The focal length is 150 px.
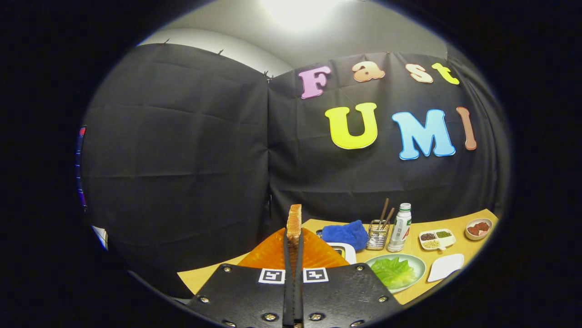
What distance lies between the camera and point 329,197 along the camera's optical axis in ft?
2.864

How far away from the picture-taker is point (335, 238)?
0.468 meters

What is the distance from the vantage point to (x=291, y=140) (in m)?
1.014

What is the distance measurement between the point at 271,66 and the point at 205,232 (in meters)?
2.004

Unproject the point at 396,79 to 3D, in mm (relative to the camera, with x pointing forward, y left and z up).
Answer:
(601, -642, 664)

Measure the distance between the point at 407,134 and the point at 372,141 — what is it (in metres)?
0.215

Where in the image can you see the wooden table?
(459, 248)

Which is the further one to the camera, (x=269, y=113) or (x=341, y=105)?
(x=269, y=113)

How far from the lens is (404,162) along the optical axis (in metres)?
0.638

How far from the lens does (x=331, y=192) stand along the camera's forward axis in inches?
34.13

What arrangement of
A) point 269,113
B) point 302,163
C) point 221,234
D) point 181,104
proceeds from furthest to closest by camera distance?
1. point 269,113
2. point 302,163
3. point 221,234
4. point 181,104

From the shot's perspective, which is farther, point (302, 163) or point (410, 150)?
point (302, 163)

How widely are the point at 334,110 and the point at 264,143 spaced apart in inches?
22.50

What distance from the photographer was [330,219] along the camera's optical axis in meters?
0.864

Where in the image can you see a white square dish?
(445,267)

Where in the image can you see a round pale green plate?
(418, 265)

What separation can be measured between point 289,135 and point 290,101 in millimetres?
315

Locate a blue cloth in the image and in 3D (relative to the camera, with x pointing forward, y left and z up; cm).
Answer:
(347,233), at (48.9, -19.3, -27.4)

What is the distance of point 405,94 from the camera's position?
1.923 ft

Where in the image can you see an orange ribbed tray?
(270, 254)

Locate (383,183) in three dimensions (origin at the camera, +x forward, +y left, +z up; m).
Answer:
(0.703, -0.474, -0.086)

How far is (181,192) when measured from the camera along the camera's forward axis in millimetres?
568

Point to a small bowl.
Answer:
(479, 228)
